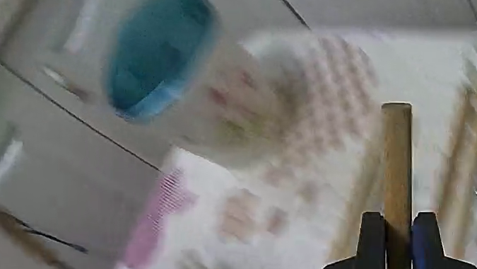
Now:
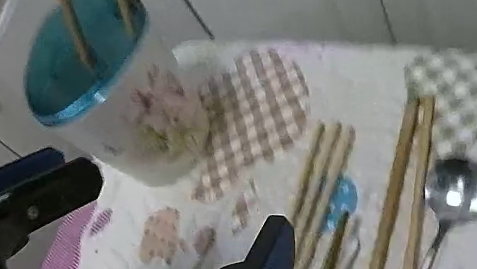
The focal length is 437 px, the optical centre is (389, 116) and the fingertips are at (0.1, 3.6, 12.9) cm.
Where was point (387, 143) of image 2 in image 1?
[444, 132]
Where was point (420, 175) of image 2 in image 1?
[473, 166]
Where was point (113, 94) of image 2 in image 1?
[189, 91]
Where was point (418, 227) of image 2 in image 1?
[467, 217]
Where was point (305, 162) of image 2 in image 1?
[369, 149]
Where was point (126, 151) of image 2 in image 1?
[203, 140]
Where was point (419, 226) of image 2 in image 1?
[468, 216]
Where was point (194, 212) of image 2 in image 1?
[268, 196]
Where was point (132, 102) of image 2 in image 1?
[207, 97]
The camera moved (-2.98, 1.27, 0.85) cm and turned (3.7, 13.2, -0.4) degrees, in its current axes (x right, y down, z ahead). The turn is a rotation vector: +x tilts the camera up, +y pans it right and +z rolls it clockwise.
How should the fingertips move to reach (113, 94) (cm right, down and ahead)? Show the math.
Match in image 1: (189, 91)
Lens distortion: too large to triangulate
Depth ~ 24.2 cm
Right of the camera ~ -17.9 cm
Down from the camera ~ -1.4 cm
Offset = (right, down, depth) - fingertips = (-17.9, -1.4, 24.2) - (0.1, 3.6, 12.9) = (-18.0, -5.0, 11.3) cm
Is that point where the fingertips would close? no
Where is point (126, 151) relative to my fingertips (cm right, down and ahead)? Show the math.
Match in image 1: (203, 140)
Lens distortion: too large to triangulate
Depth ~ 27.7 cm
Right of the camera ~ -19.2 cm
Down from the camera ~ 2.6 cm
Offset = (right, down, depth) - fingertips = (-19.2, 2.6, 27.7) - (0.1, 3.6, 12.9) = (-19.3, -1.0, 14.8) cm
Is that point where the fingertips would close? no
